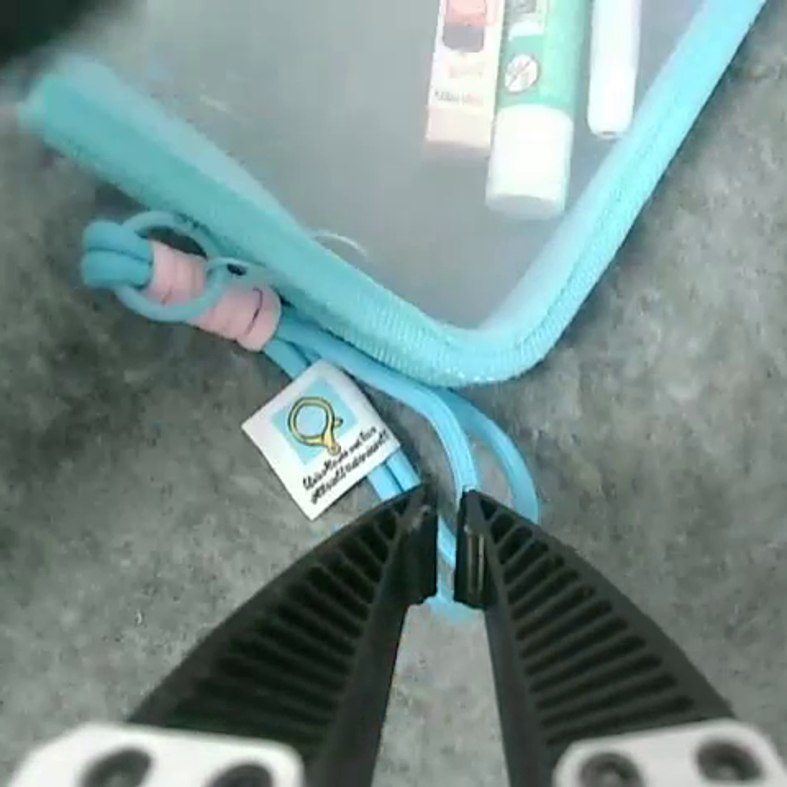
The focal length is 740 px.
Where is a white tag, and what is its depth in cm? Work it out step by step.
Location: (318, 433)
Endpoints: (282, 390), (357, 481)
Span in pixels = √((357 − 282)² + (481 − 390)²) = 118 px
Actual span ≈ 2.9 cm
Depth = focal length × actual span ÷ span in pixels = 740 × 2.9 ÷ 118 = 18.2 cm
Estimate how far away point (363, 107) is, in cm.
19.1
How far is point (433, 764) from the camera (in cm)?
19.0
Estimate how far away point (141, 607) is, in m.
0.180
